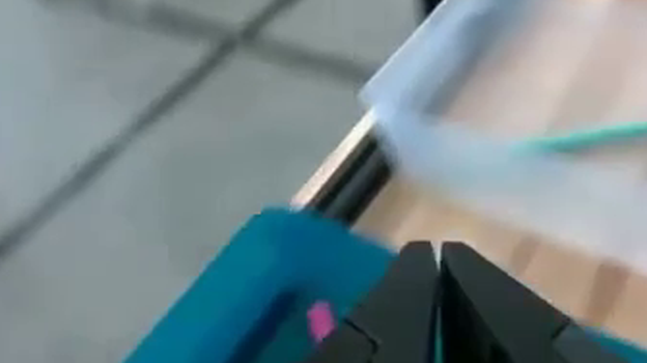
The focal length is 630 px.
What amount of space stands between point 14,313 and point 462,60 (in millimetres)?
1468

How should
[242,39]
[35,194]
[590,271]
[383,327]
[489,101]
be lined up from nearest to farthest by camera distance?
1. [383,327]
2. [590,271]
3. [489,101]
4. [35,194]
5. [242,39]

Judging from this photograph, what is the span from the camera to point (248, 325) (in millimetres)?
302

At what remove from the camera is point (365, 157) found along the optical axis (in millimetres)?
374

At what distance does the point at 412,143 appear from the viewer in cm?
32.2

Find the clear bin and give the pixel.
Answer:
[595, 132]

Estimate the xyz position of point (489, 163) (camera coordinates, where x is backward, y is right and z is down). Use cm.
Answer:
(-29.6, 8.1, -0.9)

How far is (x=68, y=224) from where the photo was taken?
172.0 cm

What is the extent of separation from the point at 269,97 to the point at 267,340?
1.63 meters

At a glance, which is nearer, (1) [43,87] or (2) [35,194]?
(2) [35,194]

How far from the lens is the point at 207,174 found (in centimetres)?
172.5

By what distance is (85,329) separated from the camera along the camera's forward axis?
4.824 ft

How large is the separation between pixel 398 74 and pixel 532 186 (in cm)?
9.4

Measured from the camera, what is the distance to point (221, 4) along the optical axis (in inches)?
92.32

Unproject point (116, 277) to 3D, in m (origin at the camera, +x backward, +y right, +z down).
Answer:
(-1.557, -0.487, 0.227)

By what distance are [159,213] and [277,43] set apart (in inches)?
29.01

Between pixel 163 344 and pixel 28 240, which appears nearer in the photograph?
pixel 163 344

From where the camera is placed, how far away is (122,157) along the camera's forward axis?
6.105ft
